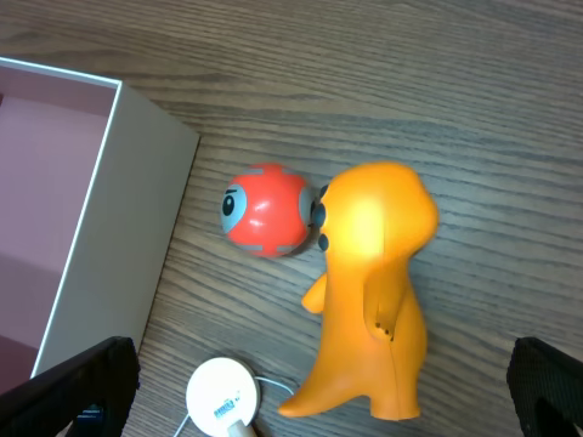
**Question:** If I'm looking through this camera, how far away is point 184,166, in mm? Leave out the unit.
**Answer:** 295

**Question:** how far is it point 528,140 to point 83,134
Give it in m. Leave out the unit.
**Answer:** 0.332

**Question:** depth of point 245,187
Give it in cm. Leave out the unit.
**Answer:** 23.0

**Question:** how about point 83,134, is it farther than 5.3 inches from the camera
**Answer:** Yes

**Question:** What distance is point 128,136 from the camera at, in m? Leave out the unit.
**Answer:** 0.231

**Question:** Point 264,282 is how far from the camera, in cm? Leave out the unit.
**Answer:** 27.8

